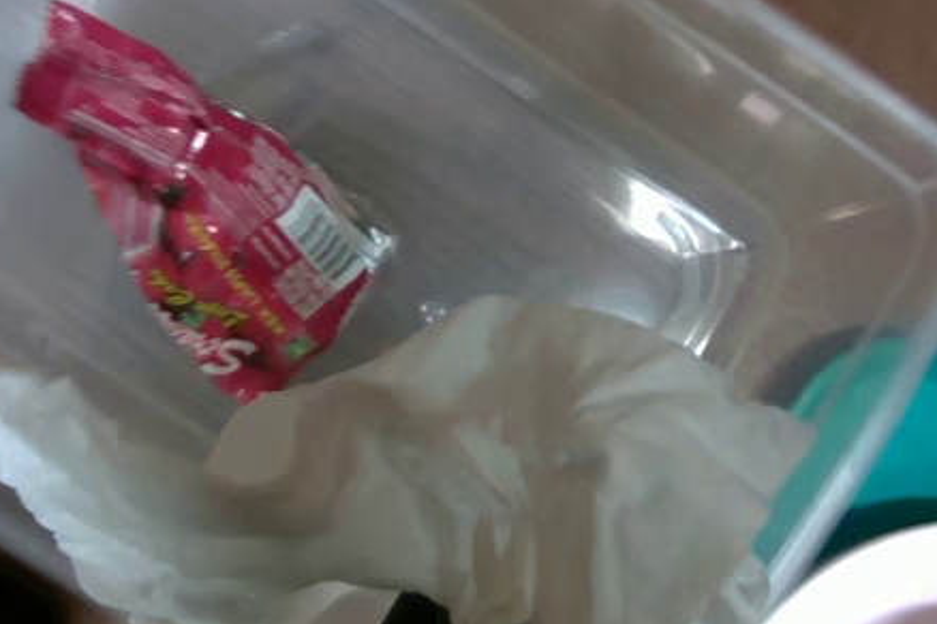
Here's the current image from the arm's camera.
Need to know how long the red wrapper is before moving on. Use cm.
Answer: 13.0 cm
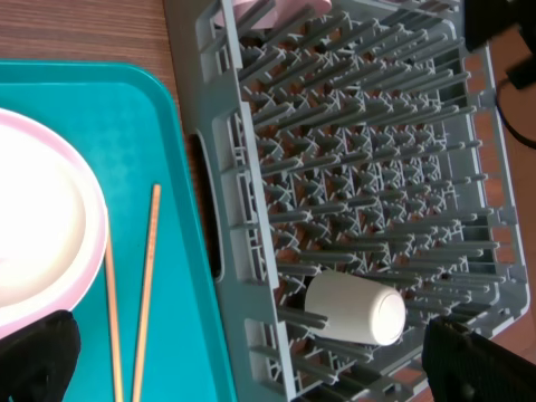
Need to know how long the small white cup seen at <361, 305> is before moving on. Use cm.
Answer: 10.3 cm
